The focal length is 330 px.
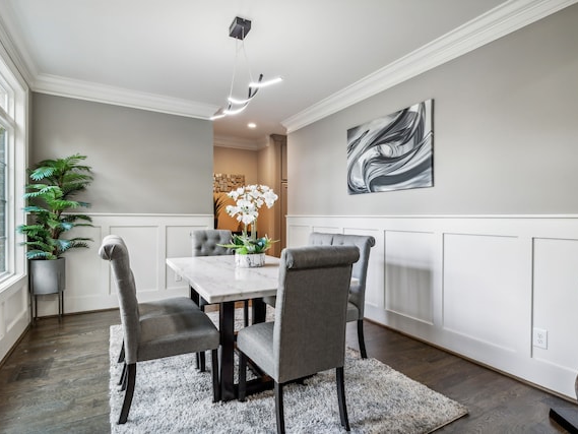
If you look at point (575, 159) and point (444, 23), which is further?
point (444, 23)

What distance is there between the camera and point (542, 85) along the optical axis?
6.88 ft

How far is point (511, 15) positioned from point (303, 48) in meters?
1.50

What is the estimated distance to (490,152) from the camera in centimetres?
240

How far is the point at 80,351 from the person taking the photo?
2702mm

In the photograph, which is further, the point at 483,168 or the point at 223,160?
the point at 223,160

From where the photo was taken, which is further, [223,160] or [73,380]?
[223,160]

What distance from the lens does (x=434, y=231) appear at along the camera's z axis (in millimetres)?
2808

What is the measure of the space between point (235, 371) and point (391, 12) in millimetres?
2721

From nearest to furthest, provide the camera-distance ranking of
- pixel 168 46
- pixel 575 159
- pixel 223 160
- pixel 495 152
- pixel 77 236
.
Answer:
pixel 575 159, pixel 495 152, pixel 168 46, pixel 77 236, pixel 223 160

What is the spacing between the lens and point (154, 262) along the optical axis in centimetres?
412

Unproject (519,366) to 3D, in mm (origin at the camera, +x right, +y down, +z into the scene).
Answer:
(1549, 1001, 2202)

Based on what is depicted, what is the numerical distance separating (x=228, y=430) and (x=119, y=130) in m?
3.48

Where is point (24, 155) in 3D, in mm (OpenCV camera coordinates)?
(-2488, -586, 3220)

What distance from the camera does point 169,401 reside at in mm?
1937

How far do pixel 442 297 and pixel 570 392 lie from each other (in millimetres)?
958

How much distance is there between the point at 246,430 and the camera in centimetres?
167

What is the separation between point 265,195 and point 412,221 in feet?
4.74

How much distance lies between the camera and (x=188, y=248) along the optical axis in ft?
14.2

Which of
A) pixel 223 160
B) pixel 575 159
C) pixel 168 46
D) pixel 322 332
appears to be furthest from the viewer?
pixel 223 160

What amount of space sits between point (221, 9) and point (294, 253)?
1.86 m

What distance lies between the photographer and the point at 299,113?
453 cm

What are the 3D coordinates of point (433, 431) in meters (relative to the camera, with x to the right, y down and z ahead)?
(0.73, 1.08, 1.67)
